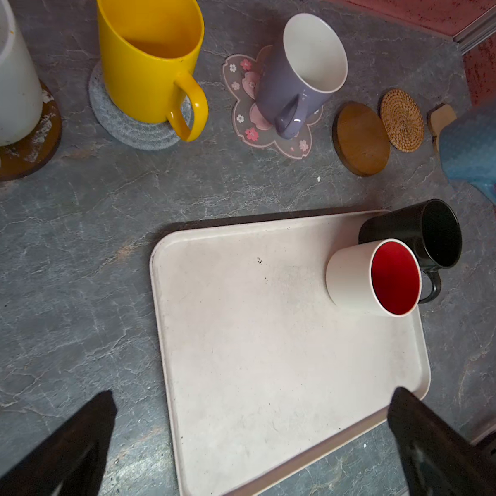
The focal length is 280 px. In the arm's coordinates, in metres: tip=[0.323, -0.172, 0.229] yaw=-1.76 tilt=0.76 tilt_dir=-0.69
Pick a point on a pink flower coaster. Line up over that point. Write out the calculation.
Pink flower coaster: at (245, 124)
Spot straight below the gripper: (165, 335)
Error right in the image ≈ 0.086 m
Error up in the image ≈ 0.242 m
Image right, in the arm's axes = (cos(yaw), sin(yaw)) = (cos(-1.76), sin(-1.76)) = (-0.188, -0.982)
Image up, in the arm's axes = (-sin(yaw), cos(yaw)) = (0.982, -0.188)
Move = error right × image right + error up × image up = 0.086 × (-0.188, -0.982) + 0.242 × (0.982, -0.188) = (0.221, -0.130) m
New position = tip + move = (0.323, -0.172) + (0.221, -0.130) = (0.544, -0.302) m
Length of the move = √(0.221² + (-0.130)²) = 0.256 m
Already lined up (within 0.02 m)? 0.256 ≥ 0.02, so no
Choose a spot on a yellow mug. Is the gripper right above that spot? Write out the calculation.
Yellow mug: at (150, 60)
Spot straight below the gripper: (165, 335)
Error right in the image ≈ -0.035 m
Error up in the image ≈ 0.201 m
Image right, in the arm's axes = (cos(yaw), sin(yaw)) = (cos(-1.76), sin(-1.76)) = (-0.188, -0.982)
Image up, in the arm's axes = (-sin(yaw), cos(yaw)) = (0.982, -0.188)
Move = error right × image right + error up × image up = -0.035 × (-0.188, -0.982) + 0.201 × (0.982, -0.188) = (0.204, -0.003) m
New position = tip + move = (0.323, -0.172) + (0.204, -0.003) = (0.527, -0.175) m
Length of the move = √(0.204² + (-0.003)²) = 0.204 m
Lined up (within 0.02 m)? 0.204 ≥ 0.02, so no
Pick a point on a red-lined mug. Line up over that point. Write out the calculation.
Red-lined mug: at (352, 277)
Spot straight below the gripper: (165, 335)
Error right in the image ≈ 0.204 m
Error up in the image ≈ 0.057 m
Image right, in the arm's axes = (cos(yaw), sin(yaw)) = (cos(-1.76), sin(-1.76)) = (-0.188, -0.982)
Image up, in the arm's axes = (-sin(yaw), cos(yaw)) = (0.982, -0.188)
Move = error right × image right + error up × image up = 0.204 × (-0.188, -0.982) + 0.057 × (0.982, -0.188) = (0.018, -0.211) m
New position = tip + move = (0.323, -0.172) + (0.018, -0.211) = (0.341, -0.383) m
Length of the move = √(0.018² + (-0.211)²) = 0.212 m
Already lined up (within 0.02 m)? 0.212 ≥ 0.02, so no
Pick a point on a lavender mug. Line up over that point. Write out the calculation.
Lavender mug: at (296, 82)
Spot straight below the gripper: (165, 335)
Error right in the image ≈ 0.111 m
Error up in the image ≈ 0.246 m
Image right, in the arm's axes = (cos(yaw), sin(yaw)) = (cos(-1.76), sin(-1.76)) = (-0.188, -0.982)
Image up, in the arm's axes = (-sin(yaw), cos(yaw)) = (0.982, -0.188)
Move = error right × image right + error up × image up = 0.111 × (-0.188, -0.982) + 0.246 × (0.982, -0.188) = (0.221, -0.155) m
New position = tip + move = (0.323, -0.172) + (0.221, -0.155) = (0.544, -0.327) m
Length of the move = √(0.221² + (-0.155)²) = 0.270 m
Already lined up (within 0.02 m)? 0.270 ≥ 0.02, so no
